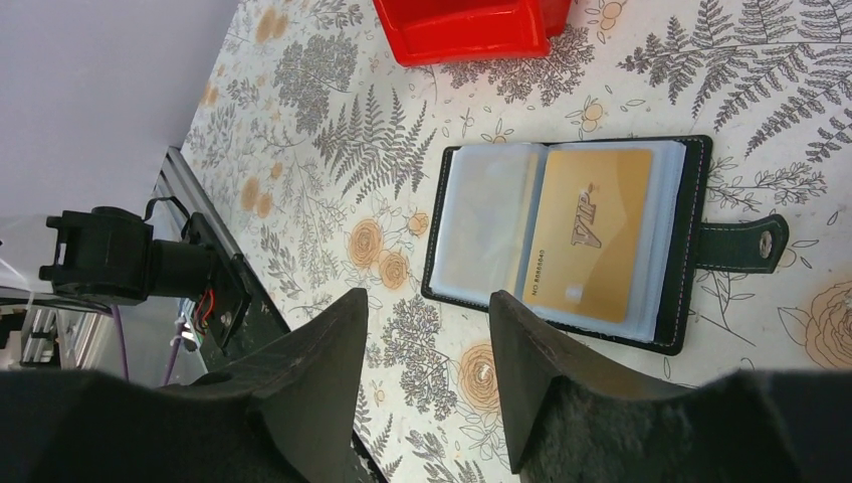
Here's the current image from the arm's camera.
Q1. Side offset from my fingertips to the gold card located at 589,233? Roughly is fine. Spell it out.
A1. right: eight centimetres

Q2. How far away along the pointing direction is the gold card located at 589,233 from the gripper fingertips? Roughly is fine. Spell it out.
A2. six centimetres

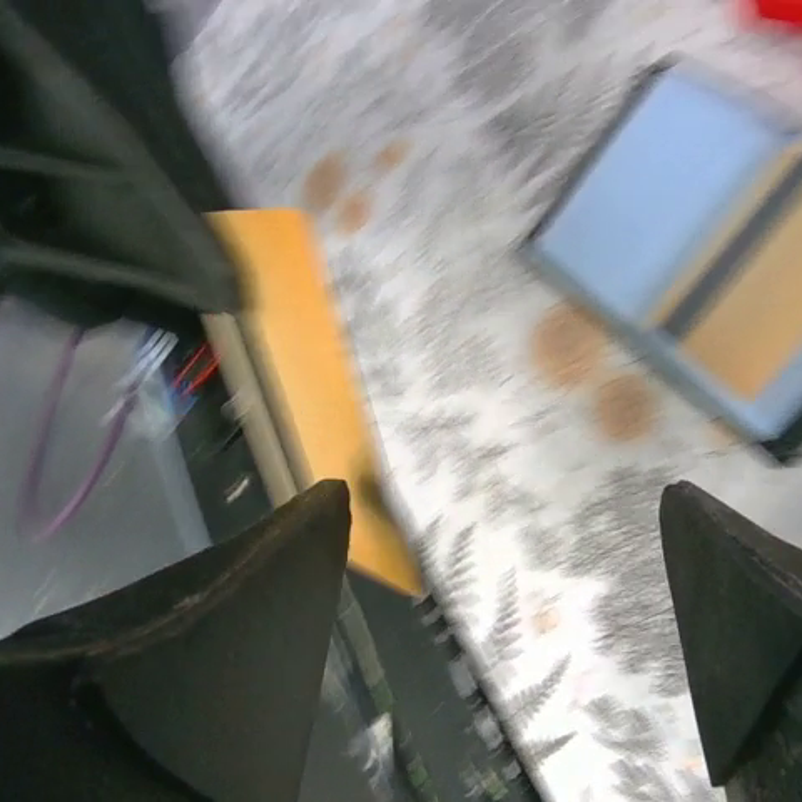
Q3. Side offset from my fingertips to the orange card located at 294,360? Roughly is fine. Spell it out.
A3. left: four centimetres

Q4. How far away along the pointing direction is the orange card located at 294,360 from the gripper fingertips? Roughly is fine. Spell it out.
A4. two centimetres

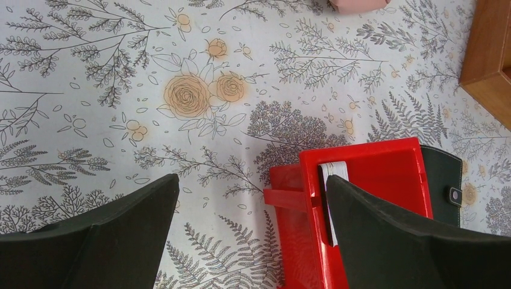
Q5. Side offset from my fingertips to the tray located at 381,174? Roughly is fine. Spell it out.
A5. right: eleven centimetres

Q6. How far away along the pointing direction is the tray located at 381,174 from the gripper fingertips? Roughly is fine. Spell it out.
A6. five centimetres

